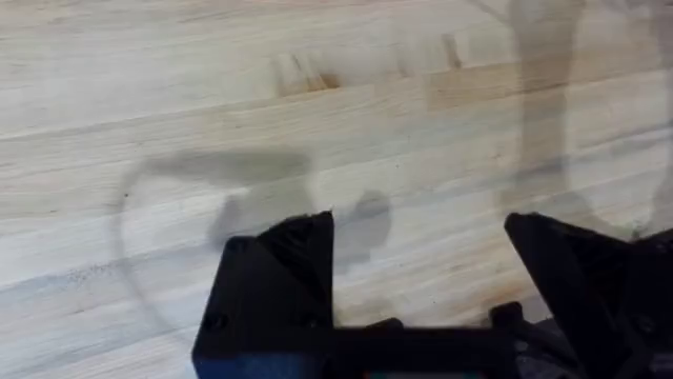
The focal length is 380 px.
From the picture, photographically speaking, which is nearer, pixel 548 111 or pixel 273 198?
pixel 273 198

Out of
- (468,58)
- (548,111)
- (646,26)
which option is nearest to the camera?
(468,58)

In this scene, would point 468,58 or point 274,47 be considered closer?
point 274,47

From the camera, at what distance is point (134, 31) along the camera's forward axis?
393 millimetres

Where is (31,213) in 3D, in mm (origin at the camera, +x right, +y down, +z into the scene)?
(-296, 19, 375)

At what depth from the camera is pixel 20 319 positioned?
14.76 inches

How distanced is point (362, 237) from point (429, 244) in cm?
9.1

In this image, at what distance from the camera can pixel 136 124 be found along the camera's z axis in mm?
397

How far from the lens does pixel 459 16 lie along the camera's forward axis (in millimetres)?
487

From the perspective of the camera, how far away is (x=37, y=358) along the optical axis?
380 millimetres

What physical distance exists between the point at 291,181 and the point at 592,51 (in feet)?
1.533

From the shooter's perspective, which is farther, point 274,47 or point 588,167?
point 588,167

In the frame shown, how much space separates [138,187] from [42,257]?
0.111 meters

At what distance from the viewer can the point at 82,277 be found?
15.27 inches

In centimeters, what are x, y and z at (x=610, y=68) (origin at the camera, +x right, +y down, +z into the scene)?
(39.9, -17.9, 55.1)

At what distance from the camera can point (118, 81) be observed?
39.1 centimetres

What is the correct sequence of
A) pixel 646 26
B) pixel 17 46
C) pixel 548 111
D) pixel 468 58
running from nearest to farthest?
pixel 17 46 → pixel 468 58 → pixel 548 111 → pixel 646 26

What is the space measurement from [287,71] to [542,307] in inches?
18.29

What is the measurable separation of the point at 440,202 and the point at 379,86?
16.4 cm

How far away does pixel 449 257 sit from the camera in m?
0.494

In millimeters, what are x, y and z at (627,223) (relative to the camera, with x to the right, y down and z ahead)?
(437, 45, 569)

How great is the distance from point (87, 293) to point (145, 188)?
0.119 m

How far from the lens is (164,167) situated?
0.405 m
